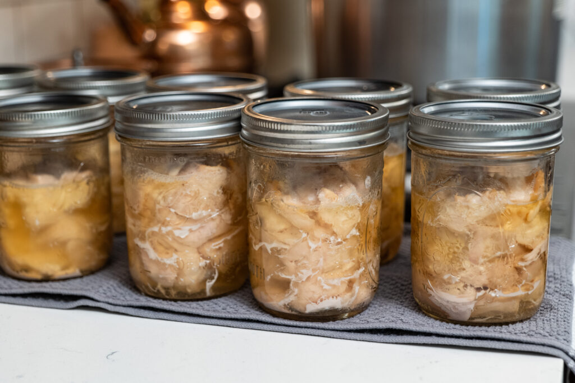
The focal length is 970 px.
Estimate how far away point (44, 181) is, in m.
0.65
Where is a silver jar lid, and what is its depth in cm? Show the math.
Location: (314, 124)
Opposite edges: (241, 123), (386, 124)
Size in pixels = sqrt((386 - 241)^2 + (124 - 123)^2) = 145 px
Actual size: about 8.7 cm
Depth = focal length * actual size / size in pixels = 970 * 8.7 / 145 = 58.2 cm
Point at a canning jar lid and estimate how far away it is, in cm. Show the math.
Location: (485, 125)
Opposite edges: (410, 124), (560, 128)
Size in pixels = sqrt((560 - 410)^2 + (128 - 124)^2) = 150 px
Actual size: about 8.9 cm
Depth = focal length * actual size / size in pixels = 970 * 8.9 / 150 = 57.6 cm
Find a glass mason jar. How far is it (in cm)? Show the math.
Location: (482, 207)
Opposite edges: (475, 322), (487, 101)
Size in pixels = sqrt((487 - 475)^2 + (322 - 101)^2) = 221 px
Actual size: about 13.3 cm
Depth = focal length * actual size / size in pixels = 970 * 13.3 / 221 = 58.4 cm
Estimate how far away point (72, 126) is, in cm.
64.8
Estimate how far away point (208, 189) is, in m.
0.62
